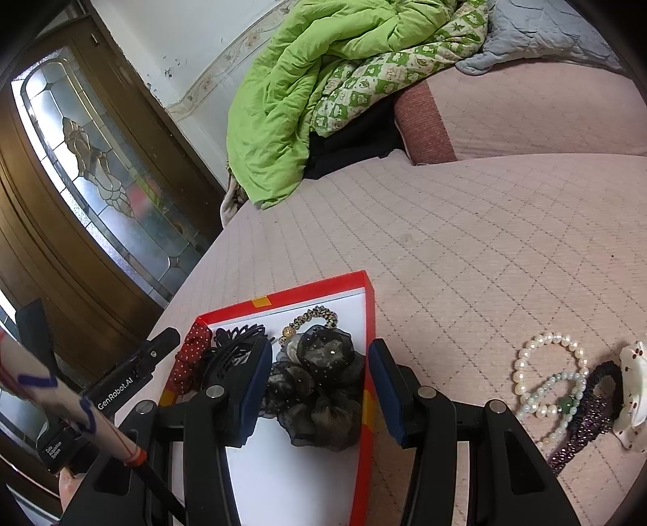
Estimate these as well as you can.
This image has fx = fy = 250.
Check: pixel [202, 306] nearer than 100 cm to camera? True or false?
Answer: true
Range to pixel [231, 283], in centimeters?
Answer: Around 43.2 cm.
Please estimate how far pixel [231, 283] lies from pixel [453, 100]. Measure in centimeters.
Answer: I'd say 54.5 cm.
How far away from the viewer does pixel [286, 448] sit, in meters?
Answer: Somewhere near 0.176 m.
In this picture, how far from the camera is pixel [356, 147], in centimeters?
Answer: 51.7 cm, roughly.
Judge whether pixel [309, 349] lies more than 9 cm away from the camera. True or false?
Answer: true
